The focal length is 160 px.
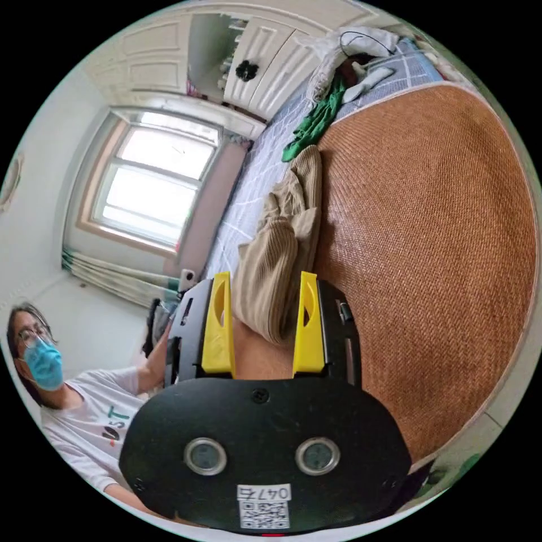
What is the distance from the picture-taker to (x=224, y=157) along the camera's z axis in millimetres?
1743

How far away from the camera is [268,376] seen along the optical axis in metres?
0.269

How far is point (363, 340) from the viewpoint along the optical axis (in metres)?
0.160

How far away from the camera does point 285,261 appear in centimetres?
24.1

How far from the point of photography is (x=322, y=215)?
0.290 m

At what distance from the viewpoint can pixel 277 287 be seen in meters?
0.231

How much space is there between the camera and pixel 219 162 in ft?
5.740

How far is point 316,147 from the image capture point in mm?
323

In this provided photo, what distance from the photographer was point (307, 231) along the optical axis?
27.2 cm
